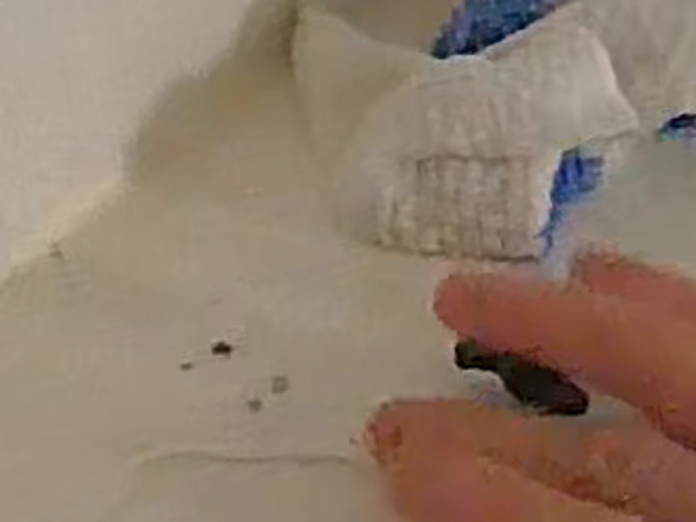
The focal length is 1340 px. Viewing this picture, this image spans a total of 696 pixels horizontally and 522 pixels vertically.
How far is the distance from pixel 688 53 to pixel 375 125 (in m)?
0.083

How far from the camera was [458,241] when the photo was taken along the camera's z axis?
0.328m

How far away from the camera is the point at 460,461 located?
0.835ft

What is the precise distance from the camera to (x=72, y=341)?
32.2cm

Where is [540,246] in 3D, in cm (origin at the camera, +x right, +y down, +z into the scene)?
(4.8, -0.4, 32.7)

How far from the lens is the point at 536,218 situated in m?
0.326

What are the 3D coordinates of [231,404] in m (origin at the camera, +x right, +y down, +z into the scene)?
(-0.025, 0.032, 0.299)

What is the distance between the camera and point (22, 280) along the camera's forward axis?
0.339m

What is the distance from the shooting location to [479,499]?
0.815 ft

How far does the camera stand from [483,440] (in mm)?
256

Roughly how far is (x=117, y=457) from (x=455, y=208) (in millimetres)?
100

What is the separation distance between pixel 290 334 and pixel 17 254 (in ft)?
0.250

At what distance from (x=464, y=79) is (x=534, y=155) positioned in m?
0.025

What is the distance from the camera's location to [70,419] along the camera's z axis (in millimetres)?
301

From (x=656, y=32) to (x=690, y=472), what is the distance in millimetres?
139

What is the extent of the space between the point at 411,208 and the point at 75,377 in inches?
3.50

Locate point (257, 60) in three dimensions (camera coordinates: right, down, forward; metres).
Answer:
(-0.026, -0.059, 0.401)

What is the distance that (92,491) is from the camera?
0.929 feet
